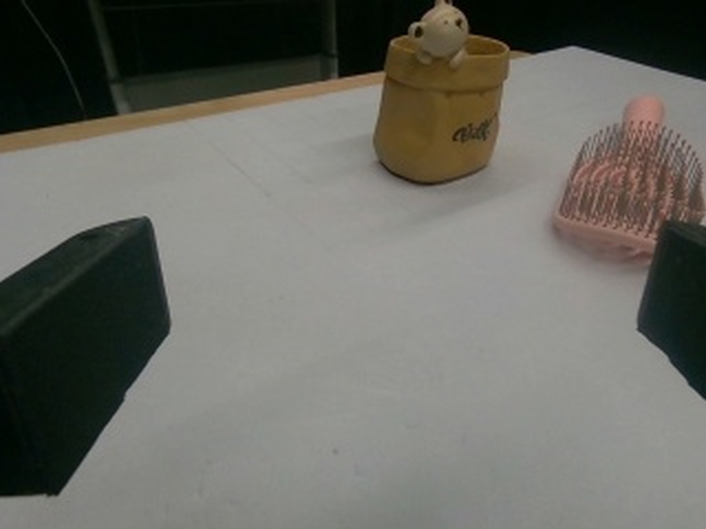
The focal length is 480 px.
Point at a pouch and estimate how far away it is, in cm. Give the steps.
Pixel: (437, 106)
Opposite edges: (385, 83), (498, 103)
Size in pixels = sqrt((498 - 385)^2 + (103 - 83)^2) = 115 px
Physical size: about 7.2 cm
Depth = focal length * physical size / size in pixels = 480 * 7.2 / 115 = 30.1 cm
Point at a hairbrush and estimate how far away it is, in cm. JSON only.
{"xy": [632, 181], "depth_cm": 26.6}
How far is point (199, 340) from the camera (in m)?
0.195
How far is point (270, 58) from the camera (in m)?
1.728
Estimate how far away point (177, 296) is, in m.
0.217
